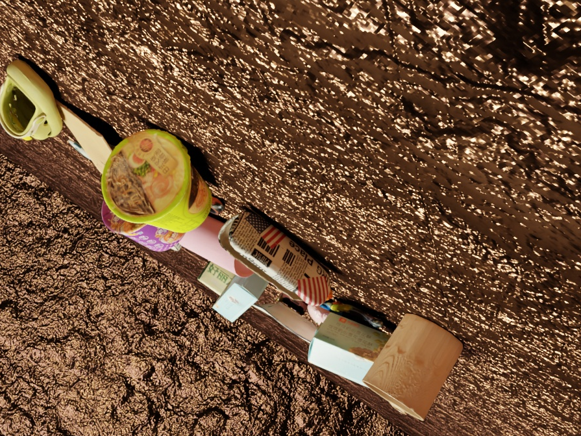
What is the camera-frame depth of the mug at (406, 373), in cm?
75.4
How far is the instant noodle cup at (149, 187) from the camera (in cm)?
73.2
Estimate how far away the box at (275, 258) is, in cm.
77.2
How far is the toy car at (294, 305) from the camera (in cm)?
113.2
